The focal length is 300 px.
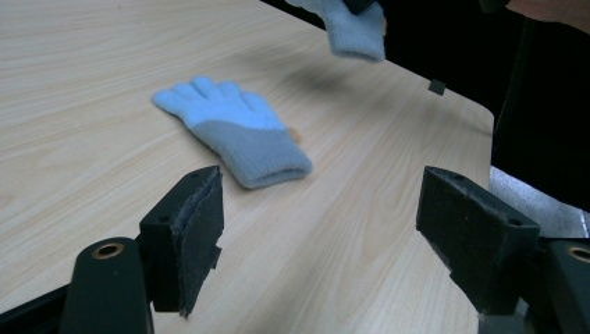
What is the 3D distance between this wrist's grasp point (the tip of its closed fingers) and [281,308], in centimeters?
7.1

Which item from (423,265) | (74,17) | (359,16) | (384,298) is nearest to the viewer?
(384,298)

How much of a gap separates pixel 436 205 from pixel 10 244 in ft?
0.59

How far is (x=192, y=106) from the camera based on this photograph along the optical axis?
0.749 ft

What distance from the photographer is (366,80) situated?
0.38 meters

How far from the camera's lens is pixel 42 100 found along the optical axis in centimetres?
20.8

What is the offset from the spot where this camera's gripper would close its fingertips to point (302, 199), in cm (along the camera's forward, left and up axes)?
(8.9, 0.5, -1.4)

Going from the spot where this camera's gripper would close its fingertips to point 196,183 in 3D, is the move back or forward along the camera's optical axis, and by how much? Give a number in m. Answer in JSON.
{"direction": "back", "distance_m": 0.028}

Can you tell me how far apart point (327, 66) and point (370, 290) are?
0.29 meters

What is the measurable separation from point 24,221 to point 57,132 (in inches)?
2.72

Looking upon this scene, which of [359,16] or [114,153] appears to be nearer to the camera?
[114,153]

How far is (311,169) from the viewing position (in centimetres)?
21.2

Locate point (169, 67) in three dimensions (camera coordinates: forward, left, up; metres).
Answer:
(0.282, 0.118, 0.094)

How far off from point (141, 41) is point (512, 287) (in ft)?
1.16

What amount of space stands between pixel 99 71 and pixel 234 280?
21.5 cm

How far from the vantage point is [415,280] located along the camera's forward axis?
0.18m

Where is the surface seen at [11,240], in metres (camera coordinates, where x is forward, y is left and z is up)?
(0.137, 0.130, -0.033)

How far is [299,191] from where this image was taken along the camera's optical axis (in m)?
0.21

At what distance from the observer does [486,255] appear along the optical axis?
0.234ft

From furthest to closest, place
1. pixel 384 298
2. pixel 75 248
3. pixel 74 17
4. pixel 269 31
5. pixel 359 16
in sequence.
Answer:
pixel 269 31 → pixel 74 17 → pixel 359 16 → pixel 384 298 → pixel 75 248

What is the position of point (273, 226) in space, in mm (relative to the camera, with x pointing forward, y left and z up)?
(181, 13, -35)

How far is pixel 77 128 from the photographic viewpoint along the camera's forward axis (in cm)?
19.7

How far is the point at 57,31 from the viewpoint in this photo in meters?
0.28

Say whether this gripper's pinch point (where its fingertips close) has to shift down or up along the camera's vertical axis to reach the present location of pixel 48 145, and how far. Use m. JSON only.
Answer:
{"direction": "up", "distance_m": 0.021}

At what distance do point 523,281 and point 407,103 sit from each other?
32.0 cm

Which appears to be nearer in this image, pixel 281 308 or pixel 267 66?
pixel 281 308
